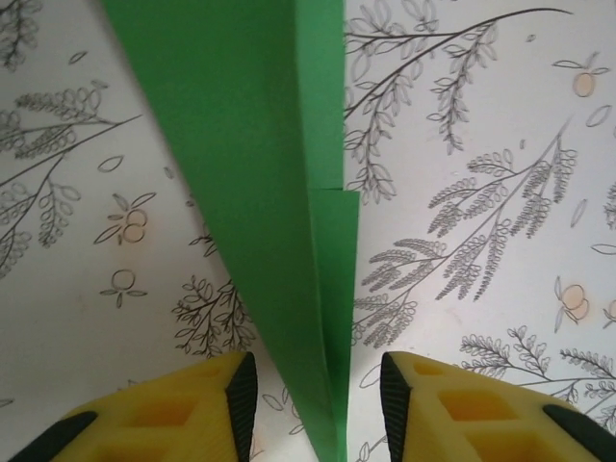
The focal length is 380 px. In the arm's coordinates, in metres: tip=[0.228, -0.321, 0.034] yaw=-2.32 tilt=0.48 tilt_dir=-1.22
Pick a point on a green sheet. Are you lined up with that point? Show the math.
Green sheet: pixel (241, 82)
Where the gripper would land: (307, 350)
Offset right in the picture ~ -0.017 m
Offset up in the picture ~ 0.074 m
Picture right, in the arm's axes = (cos(yaw), sin(yaw)) = (cos(-2.32), sin(-2.32)) = (-0.681, -0.732)
Picture up, in the arm's axes = (-sin(yaw), cos(yaw)) = (0.732, -0.681)
Move = offset right * picture right + offset up * picture up = -0.017 * (-0.681, -0.732) + 0.074 * (0.732, -0.681) = (0.066, -0.038) m
Target = tip + move = (0.228, -0.321) + (0.066, -0.038) = (0.294, -0.359) m
Length of the move = sqrt(0.066**2 + (-0.038)**2) = 0.076 m
Lined up (within 0.02 m)? 0.076 >= 0.02, so no
